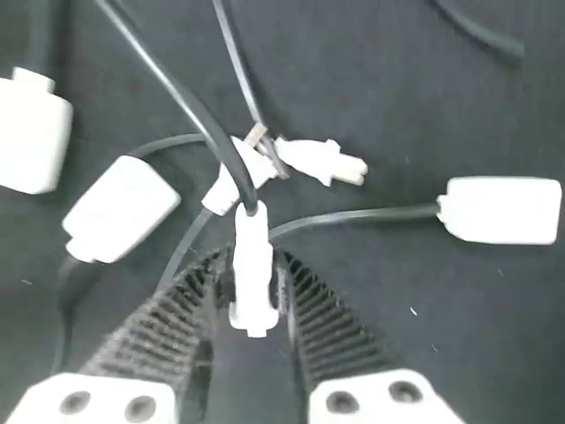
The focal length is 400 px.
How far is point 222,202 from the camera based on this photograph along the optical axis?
0.669ft

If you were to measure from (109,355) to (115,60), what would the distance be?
16.3cm

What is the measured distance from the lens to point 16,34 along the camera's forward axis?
19.5 cm

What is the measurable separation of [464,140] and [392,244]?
0.07m

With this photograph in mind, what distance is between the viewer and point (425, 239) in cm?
21.3

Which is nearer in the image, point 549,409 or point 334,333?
point 334,333

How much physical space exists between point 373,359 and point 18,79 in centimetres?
21.1

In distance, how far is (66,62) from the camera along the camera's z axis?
19.9 centimetres

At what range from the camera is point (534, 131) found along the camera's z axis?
20.5 centimetres

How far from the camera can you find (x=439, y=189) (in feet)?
0.69

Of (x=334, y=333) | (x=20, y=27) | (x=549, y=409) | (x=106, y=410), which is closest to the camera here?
(x=106, y=410)

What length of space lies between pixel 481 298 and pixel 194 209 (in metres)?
0.16

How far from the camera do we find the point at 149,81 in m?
0.20

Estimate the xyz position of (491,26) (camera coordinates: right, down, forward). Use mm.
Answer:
(99, -92, 197)

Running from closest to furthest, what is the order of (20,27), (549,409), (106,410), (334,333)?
(106,410), (334,333), (20,27), (549,409)

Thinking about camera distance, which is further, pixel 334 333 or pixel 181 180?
pixel 181 180

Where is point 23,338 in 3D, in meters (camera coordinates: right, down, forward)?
(-0.149, 0.070, 0.221)

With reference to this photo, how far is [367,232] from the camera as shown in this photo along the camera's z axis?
8.38 inches

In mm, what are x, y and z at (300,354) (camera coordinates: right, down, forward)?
(2, 31, 88)

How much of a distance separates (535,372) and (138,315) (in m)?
0.23

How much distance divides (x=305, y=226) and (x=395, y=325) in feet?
0.24

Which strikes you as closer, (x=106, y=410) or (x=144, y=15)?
(x=106, y=410)

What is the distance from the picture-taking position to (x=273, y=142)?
0.20 m
